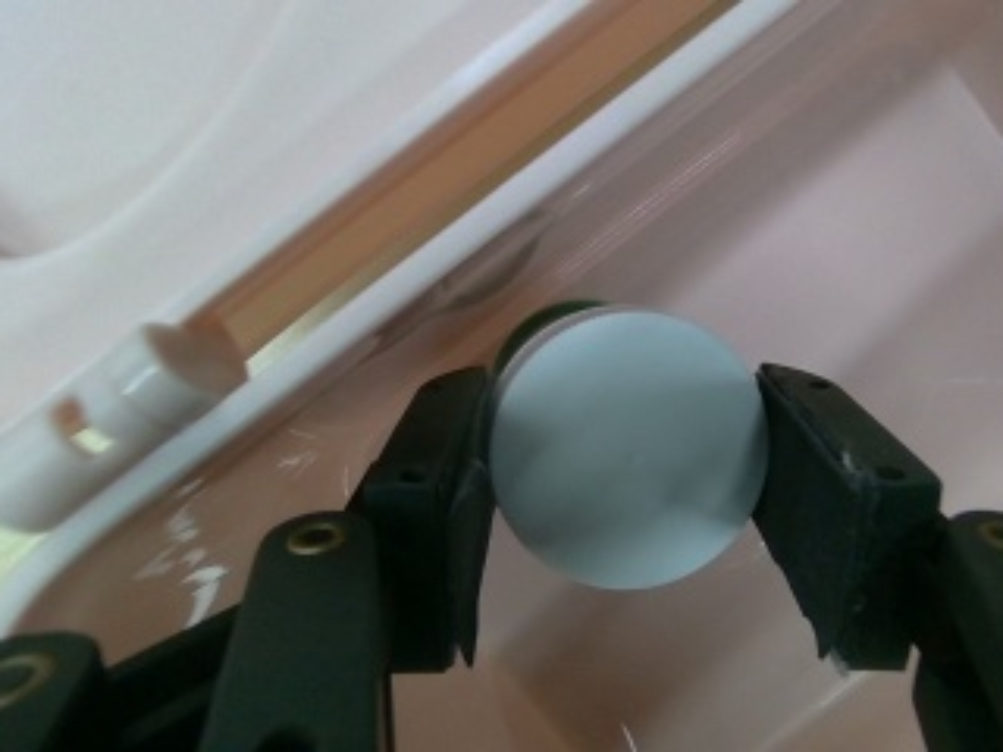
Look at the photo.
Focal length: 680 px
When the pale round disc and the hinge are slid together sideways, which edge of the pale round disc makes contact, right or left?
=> Left.
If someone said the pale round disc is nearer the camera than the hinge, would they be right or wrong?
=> Wrong.
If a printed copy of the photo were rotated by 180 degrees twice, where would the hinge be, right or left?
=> Left.
